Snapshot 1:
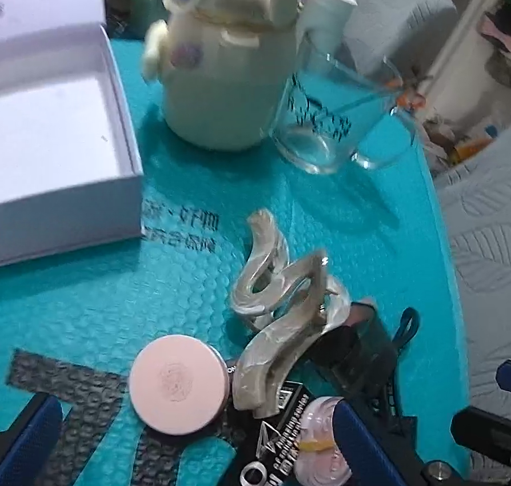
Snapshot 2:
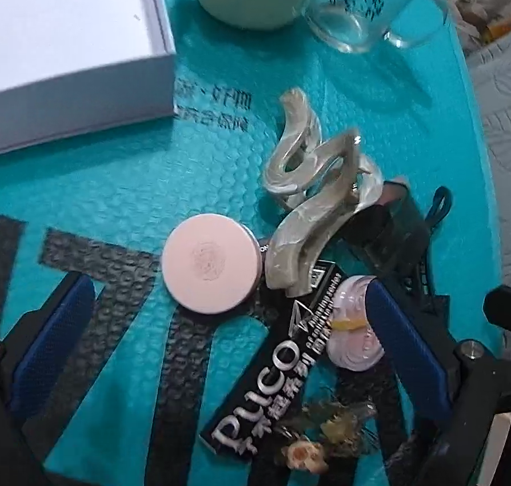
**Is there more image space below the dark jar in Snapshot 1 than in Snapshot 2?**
No

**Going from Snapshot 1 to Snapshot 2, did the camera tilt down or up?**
Down

